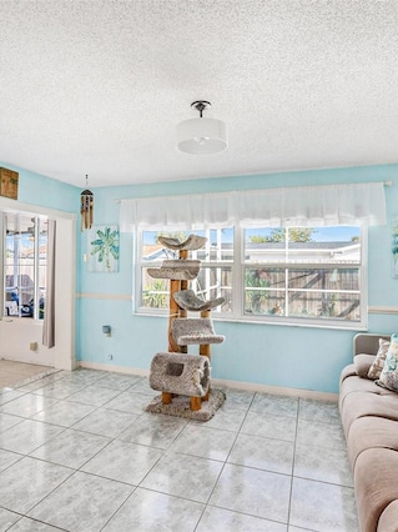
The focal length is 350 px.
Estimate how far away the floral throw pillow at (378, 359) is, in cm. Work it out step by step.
Edges: (385, 338), (372, 380)
True span ≈ 33.6 cm
Apparent span = √((385 − 372)² + (380 − 338)²) = 44 px
Depth = focal length × true span ÷ apparent span = 350 × 33.6 ÷ 44 = 267.3 cm
